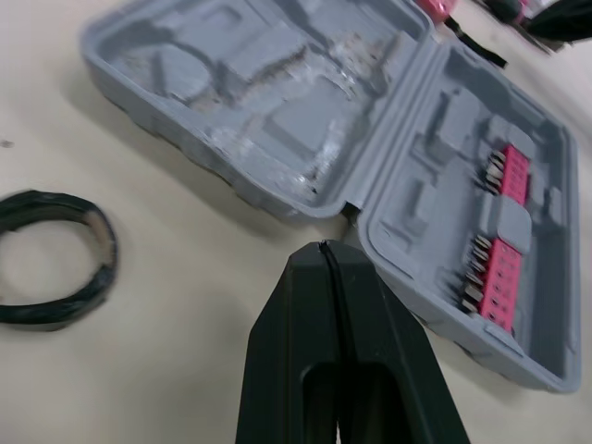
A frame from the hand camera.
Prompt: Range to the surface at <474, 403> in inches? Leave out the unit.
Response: 6.0

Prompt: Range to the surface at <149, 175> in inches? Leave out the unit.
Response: 5.8

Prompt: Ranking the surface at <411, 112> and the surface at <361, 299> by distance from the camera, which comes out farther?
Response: surface at <411, 112>

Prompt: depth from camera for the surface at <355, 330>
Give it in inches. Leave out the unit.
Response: 2.4

